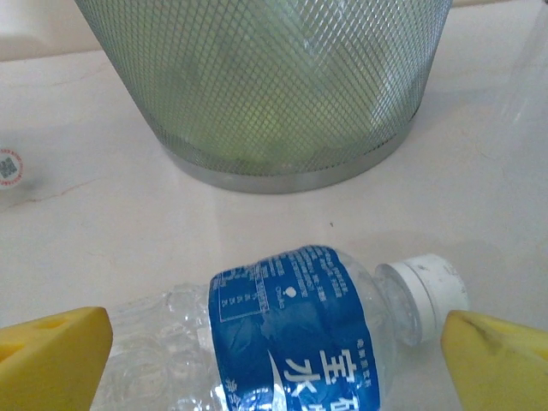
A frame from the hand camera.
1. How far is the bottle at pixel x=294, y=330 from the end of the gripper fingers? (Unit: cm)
0.9 centimetres
